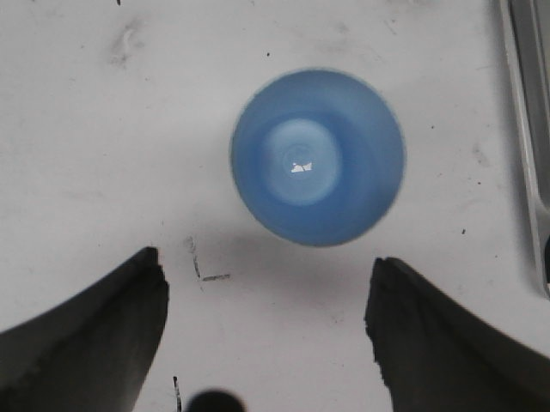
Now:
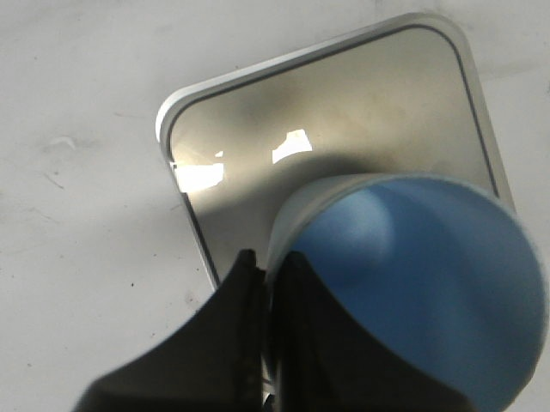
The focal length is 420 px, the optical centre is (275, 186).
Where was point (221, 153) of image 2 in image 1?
out of view
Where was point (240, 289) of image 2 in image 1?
on the gripper
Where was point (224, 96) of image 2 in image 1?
out of view
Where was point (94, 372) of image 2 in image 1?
hidden
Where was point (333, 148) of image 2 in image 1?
out of view
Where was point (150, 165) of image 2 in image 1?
[468, 29]
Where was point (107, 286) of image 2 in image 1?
[412, 124]
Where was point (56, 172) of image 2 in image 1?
[393, 21]
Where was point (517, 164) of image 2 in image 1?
out of view
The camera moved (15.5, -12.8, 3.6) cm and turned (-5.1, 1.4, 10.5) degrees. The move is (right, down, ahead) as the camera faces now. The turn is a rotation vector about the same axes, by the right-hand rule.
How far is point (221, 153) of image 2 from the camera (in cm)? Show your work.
In image 1: out of view, so can't triangulate
Depth by eye ≈ 18.2 cm
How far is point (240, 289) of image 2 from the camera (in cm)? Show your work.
In image 1: it moves with the camera, so can't triangulate
Depth by eye ≈ 9.7 cm
